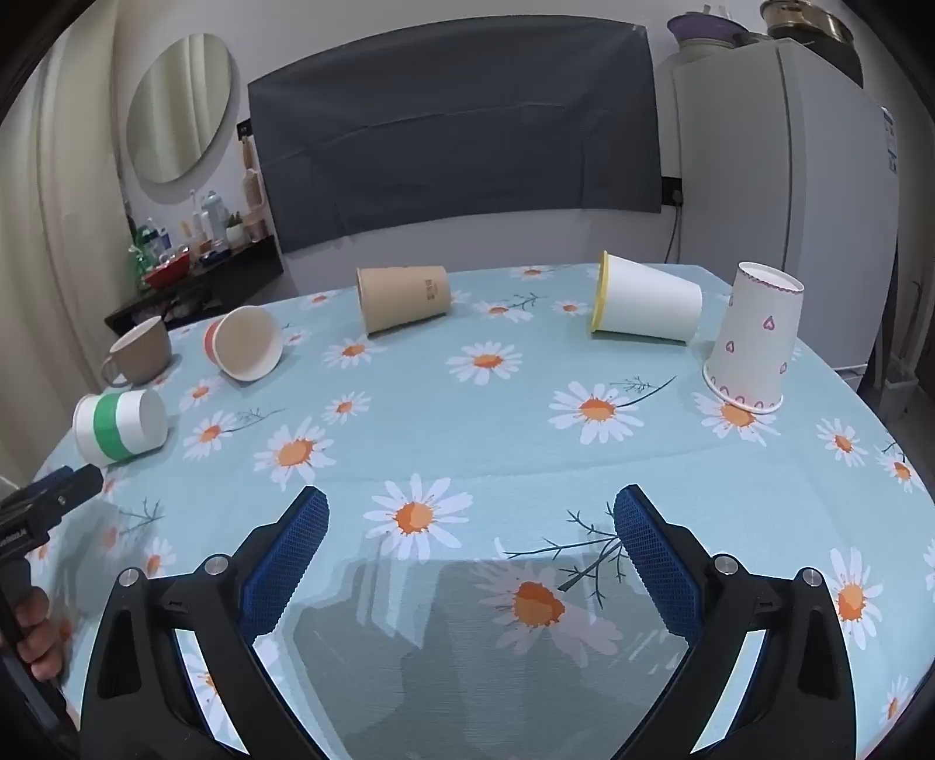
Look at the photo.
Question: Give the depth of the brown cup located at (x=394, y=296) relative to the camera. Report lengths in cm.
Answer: 32.5 cm.

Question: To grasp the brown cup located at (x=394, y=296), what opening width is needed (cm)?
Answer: 5.5 cm.

